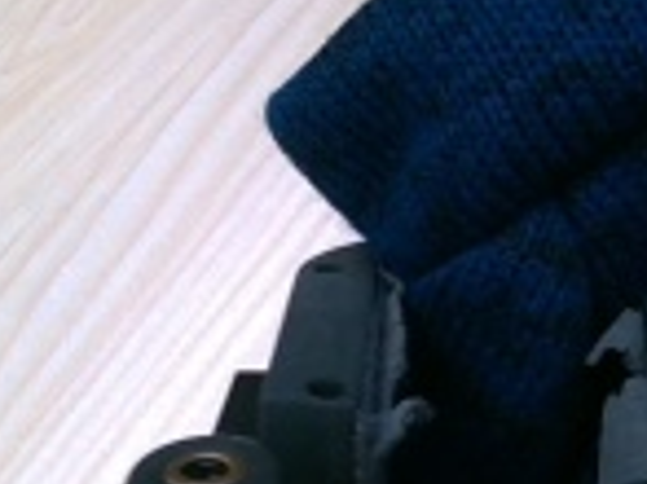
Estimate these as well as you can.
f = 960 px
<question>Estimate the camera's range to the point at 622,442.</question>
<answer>Approximately 8.6 cm.</answer>
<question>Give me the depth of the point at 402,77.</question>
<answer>The depth is 9.8 cm.</answer>
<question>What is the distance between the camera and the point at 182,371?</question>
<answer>Looks like 24.5 cm.</answer>
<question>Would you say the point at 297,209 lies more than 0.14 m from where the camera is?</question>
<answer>Yes</answer>
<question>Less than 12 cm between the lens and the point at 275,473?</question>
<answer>Yes</answer>
